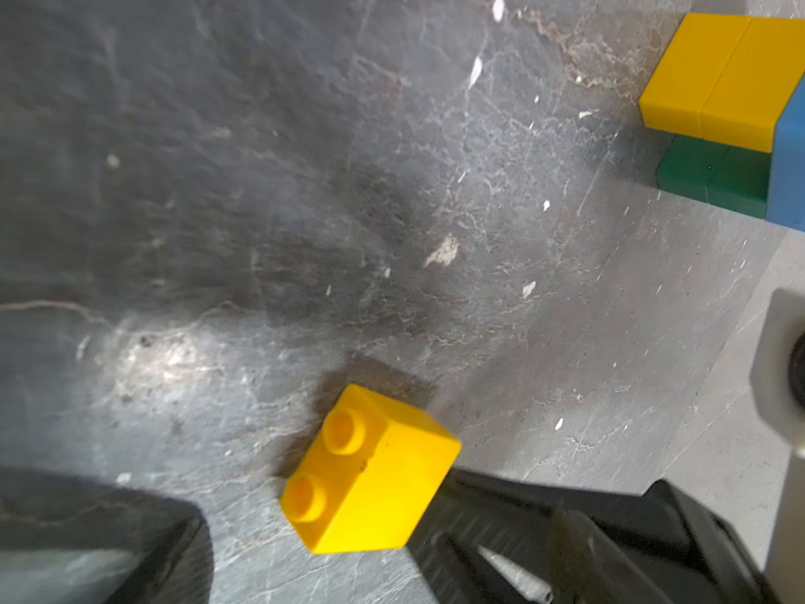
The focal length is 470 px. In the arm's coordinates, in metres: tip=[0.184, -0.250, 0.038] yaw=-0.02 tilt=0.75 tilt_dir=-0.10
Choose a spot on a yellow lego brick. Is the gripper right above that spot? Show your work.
Yellow lego brick: at (378, 460)
Where the gripper would land: (342, 506)
Offset right in the picture ≈ 0.009 m
Offset up in the picture ≈ 0.007 m
Picture right, in the arm's axes = (cos(yaw), sin(yaw)) = (cos(-0.02), sin(-0.02)) = (1.000, -0.020)
Picture up, in the arm's axes = (-sin(yaw), cos(yaw)) = (0.020, 1.000)
Move = offset right × picture right + offset up × picture up = 0.009 × (1.000, -0.020) + 0.007 × (0.020, 1.000) = (0.009, 0.007) m
New position = tip + move = (0.184, -0.250) + (0.009, 0.007) = (0.193, -0.243) m
Distance to move = √(0.009² + 0.007²) = 0.011 m
Lined up (within 0.02 m)? 0.011 < 0.02, so yes
